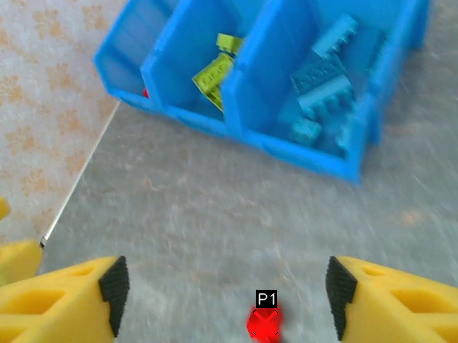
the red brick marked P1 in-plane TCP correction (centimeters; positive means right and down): [4.1, 21.2]
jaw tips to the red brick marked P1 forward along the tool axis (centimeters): 13.1
